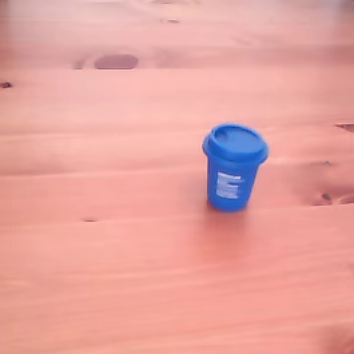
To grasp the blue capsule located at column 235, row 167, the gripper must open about 2.9cm.
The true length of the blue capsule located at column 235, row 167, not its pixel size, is 4.9cm.
